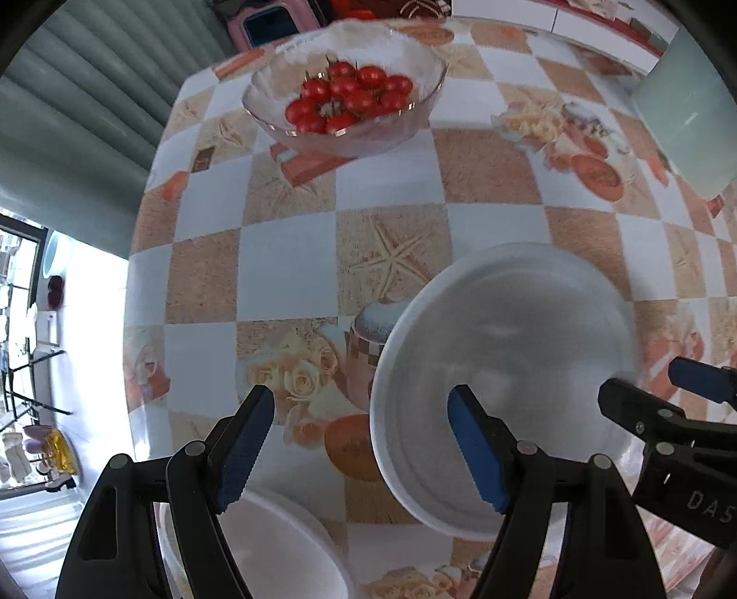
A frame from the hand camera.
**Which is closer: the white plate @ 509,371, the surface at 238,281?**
The white plate @ 509,371

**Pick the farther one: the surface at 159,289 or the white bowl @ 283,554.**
The surface at 159,289

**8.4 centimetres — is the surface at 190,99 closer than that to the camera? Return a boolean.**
False

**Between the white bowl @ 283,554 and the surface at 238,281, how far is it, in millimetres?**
183 millimetres

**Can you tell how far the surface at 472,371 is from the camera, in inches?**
5 inches

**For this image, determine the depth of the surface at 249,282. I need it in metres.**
0.16 metres

